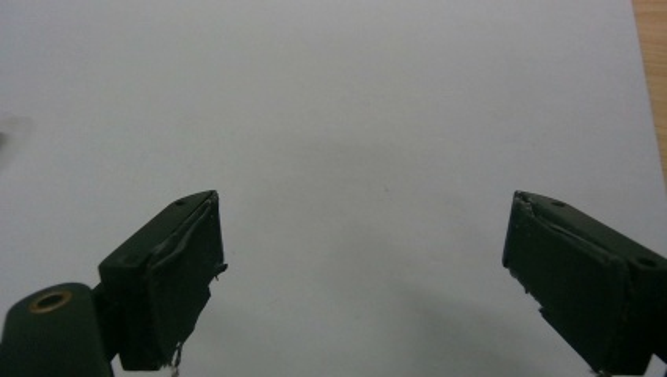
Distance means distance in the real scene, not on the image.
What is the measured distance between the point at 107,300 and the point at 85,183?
142 mm

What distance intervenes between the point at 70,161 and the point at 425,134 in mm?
193

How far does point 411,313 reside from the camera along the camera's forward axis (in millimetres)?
133

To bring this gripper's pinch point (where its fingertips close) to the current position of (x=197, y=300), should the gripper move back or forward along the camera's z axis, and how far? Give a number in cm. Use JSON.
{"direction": "back", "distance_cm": 3.2}

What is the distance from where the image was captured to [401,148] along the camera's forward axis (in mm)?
179

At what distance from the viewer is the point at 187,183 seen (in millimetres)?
172

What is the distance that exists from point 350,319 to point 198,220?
7.7cm

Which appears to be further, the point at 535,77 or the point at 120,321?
the point at 535,77

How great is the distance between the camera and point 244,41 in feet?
0.787

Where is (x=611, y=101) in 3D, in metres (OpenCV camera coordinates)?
(0.157, -0.050, 0.190)

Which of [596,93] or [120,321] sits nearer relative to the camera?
[120,321]

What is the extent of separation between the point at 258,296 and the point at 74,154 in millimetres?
137

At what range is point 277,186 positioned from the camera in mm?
169

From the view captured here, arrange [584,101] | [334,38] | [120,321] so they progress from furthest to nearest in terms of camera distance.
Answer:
[334,38] → [584,101] → [120,321]

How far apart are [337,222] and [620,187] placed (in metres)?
0.135

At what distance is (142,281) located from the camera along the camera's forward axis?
0.063 metres

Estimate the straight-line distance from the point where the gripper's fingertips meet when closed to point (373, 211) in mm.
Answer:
47

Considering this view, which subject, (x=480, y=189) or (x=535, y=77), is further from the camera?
(x=535, y=77)

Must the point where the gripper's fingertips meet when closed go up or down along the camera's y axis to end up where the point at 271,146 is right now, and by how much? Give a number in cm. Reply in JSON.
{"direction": "up", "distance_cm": 3.1}

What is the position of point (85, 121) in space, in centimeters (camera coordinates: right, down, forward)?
(-14.7, -4.0, 20.2)

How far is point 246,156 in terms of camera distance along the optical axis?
0.591 ft

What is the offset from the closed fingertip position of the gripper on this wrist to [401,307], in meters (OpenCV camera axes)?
(0.018, 0.038, 0.022)

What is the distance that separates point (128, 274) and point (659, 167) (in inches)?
8.79

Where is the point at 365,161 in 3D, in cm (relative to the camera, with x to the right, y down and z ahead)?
(1.7, -1.5, 17.5)

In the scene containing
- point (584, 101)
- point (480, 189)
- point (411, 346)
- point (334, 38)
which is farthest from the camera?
point (334, 38)

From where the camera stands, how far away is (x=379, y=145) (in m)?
0.181

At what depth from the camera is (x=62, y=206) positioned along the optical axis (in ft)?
0.549
